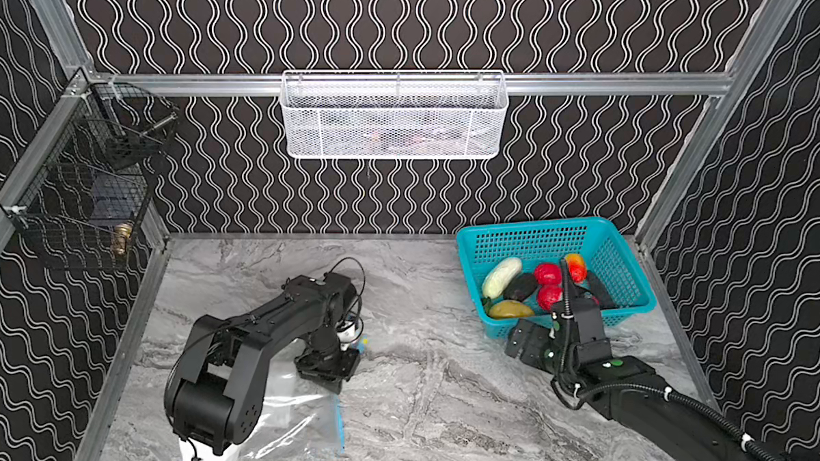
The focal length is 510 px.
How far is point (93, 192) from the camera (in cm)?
92.6
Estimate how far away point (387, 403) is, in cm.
96.0
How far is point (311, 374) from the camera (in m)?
0.885
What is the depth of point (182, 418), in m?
0.568
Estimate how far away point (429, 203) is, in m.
1.207
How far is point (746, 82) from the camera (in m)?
0.928
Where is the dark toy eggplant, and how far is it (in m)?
(520, 288), 1.082 m
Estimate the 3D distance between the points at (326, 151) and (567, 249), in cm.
59.6
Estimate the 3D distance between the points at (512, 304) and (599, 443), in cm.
30.5
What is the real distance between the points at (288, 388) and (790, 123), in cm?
97.1
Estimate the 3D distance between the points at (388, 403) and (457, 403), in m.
0.130
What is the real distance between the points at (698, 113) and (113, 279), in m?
1.237
